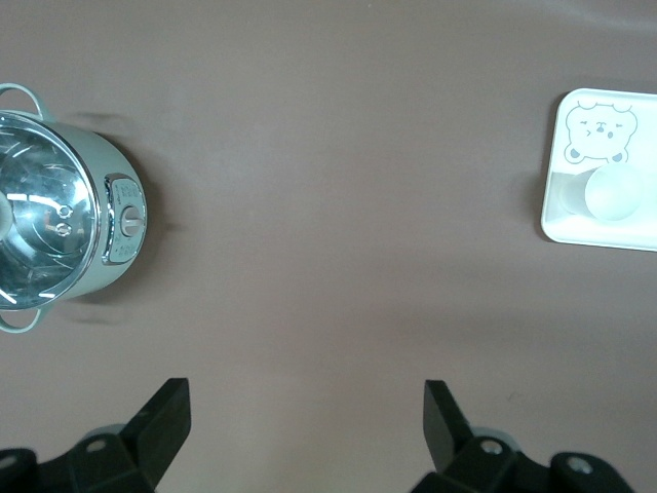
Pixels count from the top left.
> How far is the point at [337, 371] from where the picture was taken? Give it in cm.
62.9 cm
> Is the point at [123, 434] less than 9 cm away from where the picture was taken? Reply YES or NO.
NO
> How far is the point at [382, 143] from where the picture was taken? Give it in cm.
58.8 cm
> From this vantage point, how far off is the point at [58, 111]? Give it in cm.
59.6 cm
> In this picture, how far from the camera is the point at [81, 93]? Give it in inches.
23.3 in
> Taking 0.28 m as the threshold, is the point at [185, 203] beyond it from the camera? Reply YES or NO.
YES
